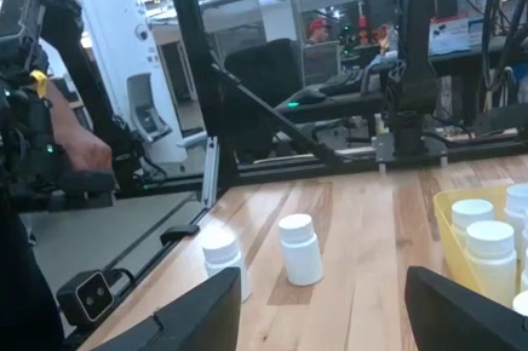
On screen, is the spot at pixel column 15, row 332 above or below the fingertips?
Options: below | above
below
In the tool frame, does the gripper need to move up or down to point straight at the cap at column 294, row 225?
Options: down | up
down
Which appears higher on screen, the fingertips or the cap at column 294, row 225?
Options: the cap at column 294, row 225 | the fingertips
the cap at column 294, row 225
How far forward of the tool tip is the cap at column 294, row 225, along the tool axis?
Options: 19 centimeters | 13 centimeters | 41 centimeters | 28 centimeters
28 centimeters
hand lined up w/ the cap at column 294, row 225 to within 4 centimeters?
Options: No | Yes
No
